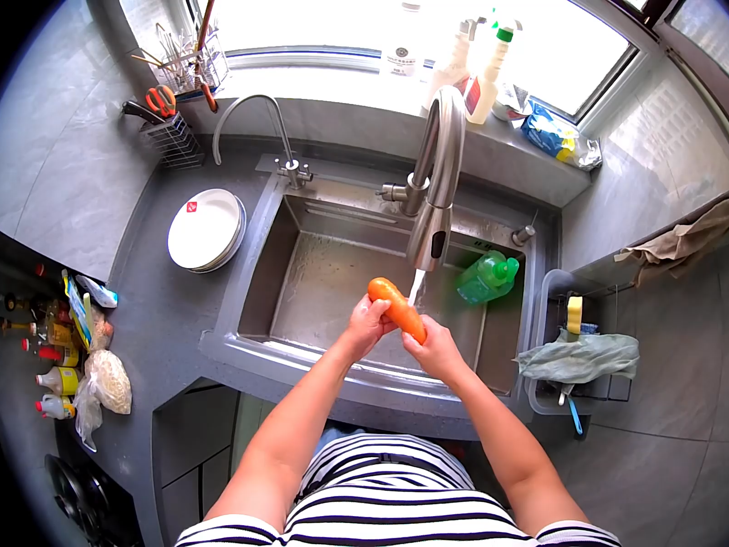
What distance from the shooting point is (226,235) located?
22.40 inches

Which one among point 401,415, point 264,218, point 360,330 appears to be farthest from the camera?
point 264,218

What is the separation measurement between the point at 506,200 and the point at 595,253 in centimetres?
28.1

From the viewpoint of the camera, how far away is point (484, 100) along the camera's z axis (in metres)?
0.44

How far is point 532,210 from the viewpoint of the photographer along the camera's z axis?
2.157ft

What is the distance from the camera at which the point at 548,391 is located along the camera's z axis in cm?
49.2

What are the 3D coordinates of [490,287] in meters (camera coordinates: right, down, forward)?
(0.310, 0.034, 0.643)

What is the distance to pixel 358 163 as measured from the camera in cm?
67.9

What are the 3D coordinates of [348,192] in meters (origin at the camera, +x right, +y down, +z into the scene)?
(-0.042, -0.200, 0.673)

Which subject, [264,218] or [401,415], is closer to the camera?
[401,415]

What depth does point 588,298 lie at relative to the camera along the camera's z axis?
49.5cm

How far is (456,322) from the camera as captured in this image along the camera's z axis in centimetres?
104.5

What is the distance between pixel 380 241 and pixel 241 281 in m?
0.43

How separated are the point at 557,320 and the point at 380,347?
47.0 centimetres

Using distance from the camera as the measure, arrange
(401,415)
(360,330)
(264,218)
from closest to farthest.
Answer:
(360,330)
(401,415)
(264,218)

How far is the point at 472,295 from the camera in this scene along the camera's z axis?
73.1cm

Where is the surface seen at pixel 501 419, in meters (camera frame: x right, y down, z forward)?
(0.190, 0.207, 0.322)

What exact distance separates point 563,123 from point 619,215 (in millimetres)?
269

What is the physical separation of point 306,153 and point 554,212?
2.277 feet

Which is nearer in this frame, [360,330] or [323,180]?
[360,330]

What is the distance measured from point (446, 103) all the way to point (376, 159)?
43.1 cm

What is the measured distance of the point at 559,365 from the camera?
443 millimetres
